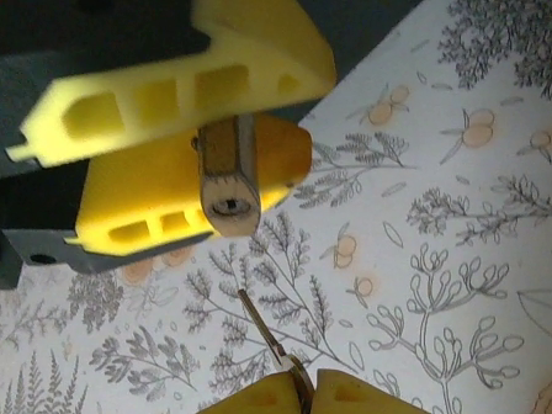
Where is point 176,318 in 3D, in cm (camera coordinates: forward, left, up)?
(26.0, 5.3, -6.0)

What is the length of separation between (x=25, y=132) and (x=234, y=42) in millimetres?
38

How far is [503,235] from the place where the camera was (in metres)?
0.154

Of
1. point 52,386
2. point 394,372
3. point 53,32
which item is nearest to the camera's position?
point 53,32

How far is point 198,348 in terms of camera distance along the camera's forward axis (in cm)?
24.0

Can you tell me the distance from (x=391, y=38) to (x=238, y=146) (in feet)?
0.497

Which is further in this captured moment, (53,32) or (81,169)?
(81,169)

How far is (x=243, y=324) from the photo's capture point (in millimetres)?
223

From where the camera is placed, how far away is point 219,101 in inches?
3.71

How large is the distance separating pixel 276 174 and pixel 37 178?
58 millimetres

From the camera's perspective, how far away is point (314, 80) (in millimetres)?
99

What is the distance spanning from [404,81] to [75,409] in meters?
0.272

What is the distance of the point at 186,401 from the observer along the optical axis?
0.763ft

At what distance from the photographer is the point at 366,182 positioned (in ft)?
0.660

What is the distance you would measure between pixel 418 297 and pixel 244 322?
8.8 cm

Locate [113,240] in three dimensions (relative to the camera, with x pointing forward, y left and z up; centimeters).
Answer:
(11.7, 3.9, -0.8)

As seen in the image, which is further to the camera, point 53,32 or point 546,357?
point 546,357

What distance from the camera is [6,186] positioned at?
0.114 meters

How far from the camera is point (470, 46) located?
0.618 ft

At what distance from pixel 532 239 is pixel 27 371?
0.366 metres

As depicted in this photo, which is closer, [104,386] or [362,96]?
[362,96]

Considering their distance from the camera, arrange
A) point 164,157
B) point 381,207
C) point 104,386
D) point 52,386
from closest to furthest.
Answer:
point 164,157, point 381,207, point 104,386, point 52,386

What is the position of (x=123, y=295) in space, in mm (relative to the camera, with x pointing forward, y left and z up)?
(307, 96, -56)
